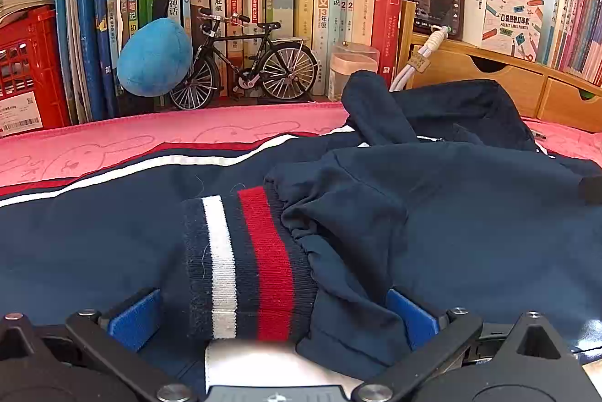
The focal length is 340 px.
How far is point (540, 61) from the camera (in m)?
0.367
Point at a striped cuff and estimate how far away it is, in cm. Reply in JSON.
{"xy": [253, 286], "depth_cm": 12.2}
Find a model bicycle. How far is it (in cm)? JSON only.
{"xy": [283, 67], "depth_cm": 34.6}
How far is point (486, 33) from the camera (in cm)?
31.4
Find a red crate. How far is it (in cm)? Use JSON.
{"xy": [11, 61], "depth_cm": 24.6}
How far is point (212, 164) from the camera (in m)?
0.223
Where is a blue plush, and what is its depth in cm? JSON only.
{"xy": [154, 61], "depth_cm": 26.8}
